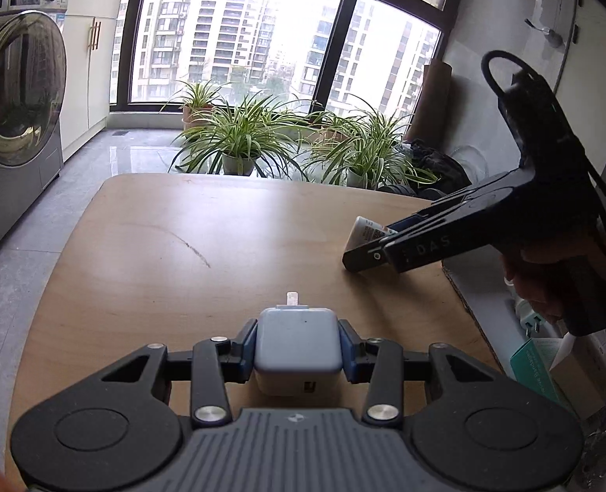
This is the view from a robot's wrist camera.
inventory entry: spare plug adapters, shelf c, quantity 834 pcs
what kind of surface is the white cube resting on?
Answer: a light wooden tabletop
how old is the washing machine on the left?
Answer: can't tell from the photo
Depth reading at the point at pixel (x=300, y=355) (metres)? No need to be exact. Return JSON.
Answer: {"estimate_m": 0.12}
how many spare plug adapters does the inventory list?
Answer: the inventory lists 834 pcs of spare plug adapters.
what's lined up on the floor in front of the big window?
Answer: potted plants with long, thin leaves
